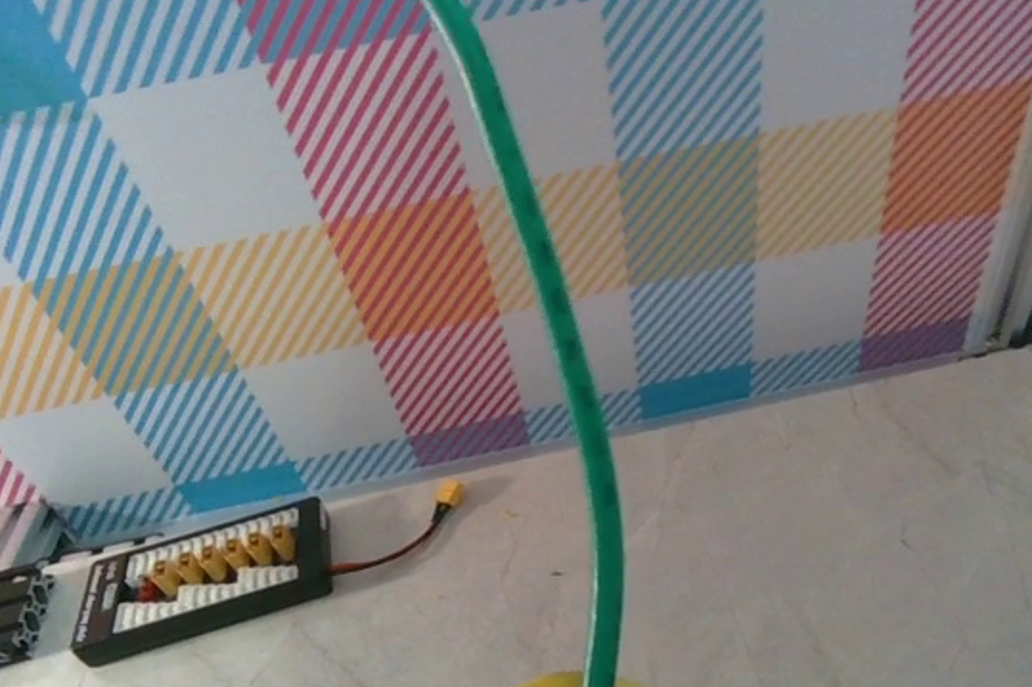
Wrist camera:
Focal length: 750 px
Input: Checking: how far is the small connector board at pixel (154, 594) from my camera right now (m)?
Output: 0.436
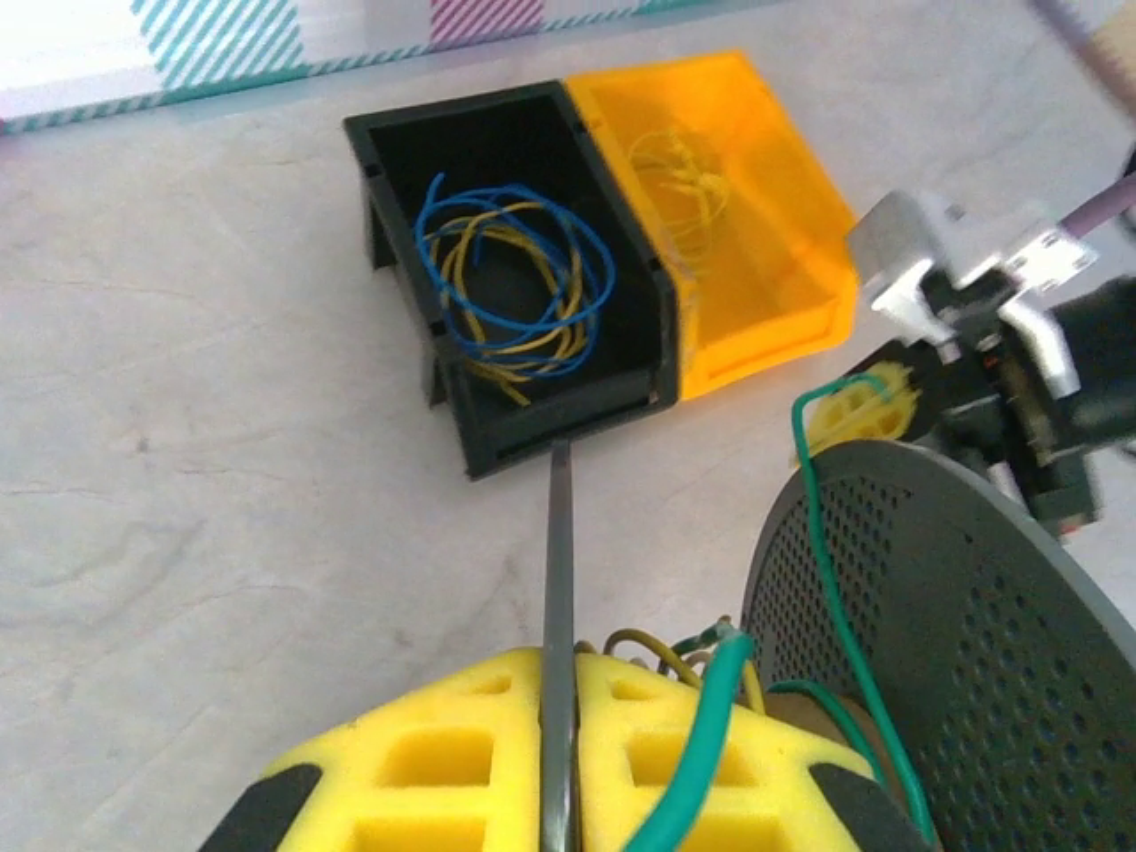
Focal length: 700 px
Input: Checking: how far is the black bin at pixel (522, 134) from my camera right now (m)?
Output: 0.381
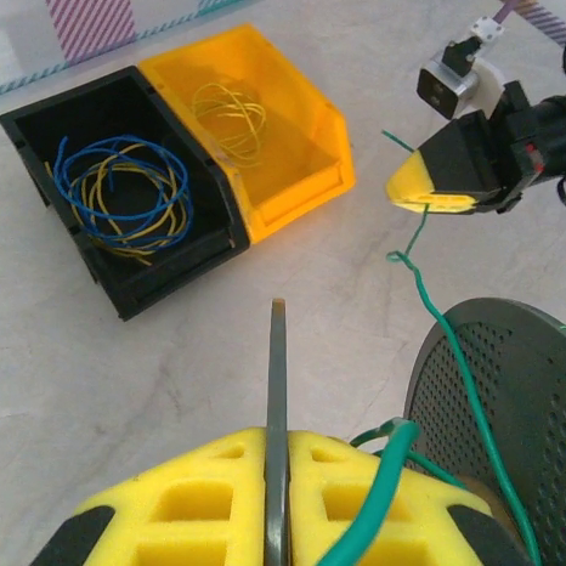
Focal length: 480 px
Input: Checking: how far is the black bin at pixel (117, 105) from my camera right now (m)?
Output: 0.414
